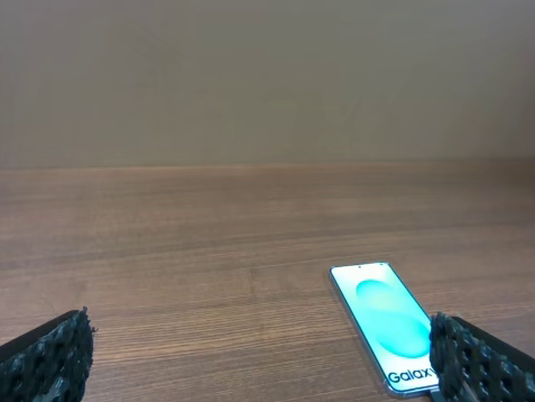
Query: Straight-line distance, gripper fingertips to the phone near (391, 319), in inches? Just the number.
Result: 10.5
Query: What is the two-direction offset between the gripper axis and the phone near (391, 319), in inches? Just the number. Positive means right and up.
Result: [4.4, -6.5]
